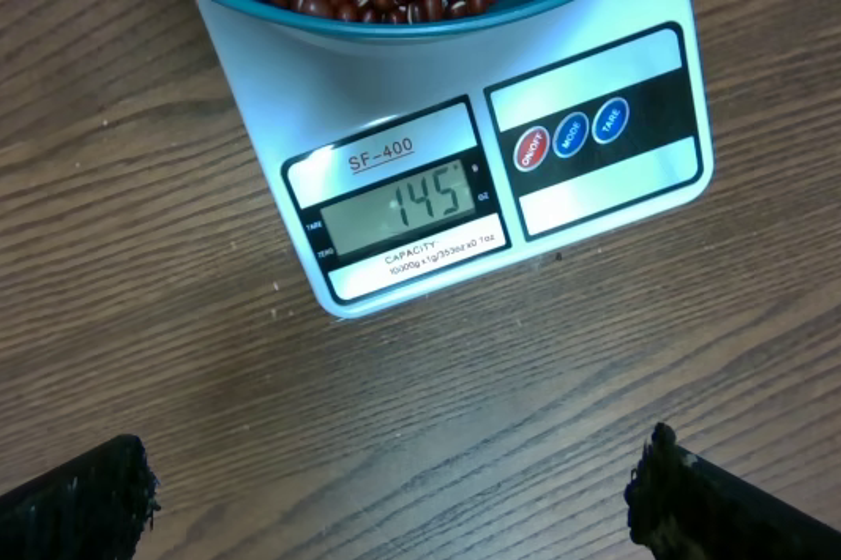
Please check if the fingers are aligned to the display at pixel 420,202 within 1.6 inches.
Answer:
yes
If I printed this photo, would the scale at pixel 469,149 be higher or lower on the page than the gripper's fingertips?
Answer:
higher
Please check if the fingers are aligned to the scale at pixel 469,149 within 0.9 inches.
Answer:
no
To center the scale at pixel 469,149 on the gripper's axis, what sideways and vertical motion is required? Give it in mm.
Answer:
23 millimeters right; 36 millimeters up
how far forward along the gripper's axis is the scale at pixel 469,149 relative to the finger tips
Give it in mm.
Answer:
about 109 millimeters
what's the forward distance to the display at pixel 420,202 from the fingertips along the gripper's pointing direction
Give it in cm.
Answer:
about 10.5 centimeters
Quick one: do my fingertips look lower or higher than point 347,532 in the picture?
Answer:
higher
